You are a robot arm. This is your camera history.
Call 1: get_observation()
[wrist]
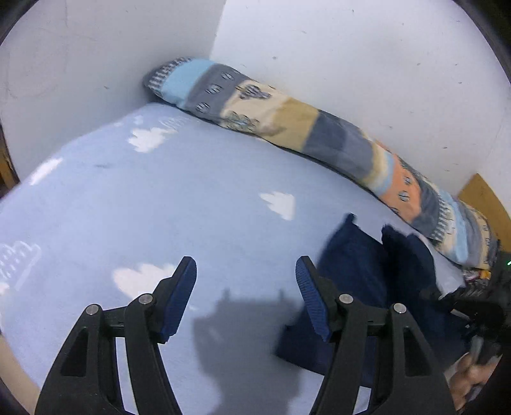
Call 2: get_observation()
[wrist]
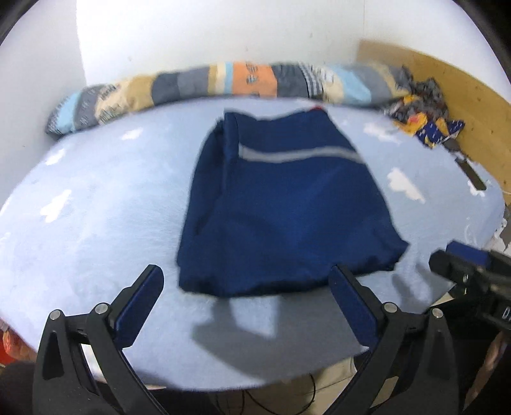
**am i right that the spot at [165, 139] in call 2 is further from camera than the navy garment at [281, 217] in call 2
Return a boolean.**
true

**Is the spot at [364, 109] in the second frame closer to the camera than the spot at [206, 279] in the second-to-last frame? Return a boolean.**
false

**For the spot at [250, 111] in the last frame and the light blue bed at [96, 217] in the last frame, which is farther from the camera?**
the spot at [250, 111] in the last frame

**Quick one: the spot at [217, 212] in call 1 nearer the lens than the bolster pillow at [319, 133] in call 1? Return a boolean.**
true

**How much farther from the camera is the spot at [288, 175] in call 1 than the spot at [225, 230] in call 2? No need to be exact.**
255 mm

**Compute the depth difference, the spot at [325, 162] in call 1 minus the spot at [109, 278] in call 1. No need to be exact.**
roughly 351 mm

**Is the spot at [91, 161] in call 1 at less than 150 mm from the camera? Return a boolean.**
false

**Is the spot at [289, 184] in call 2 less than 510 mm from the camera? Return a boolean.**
true

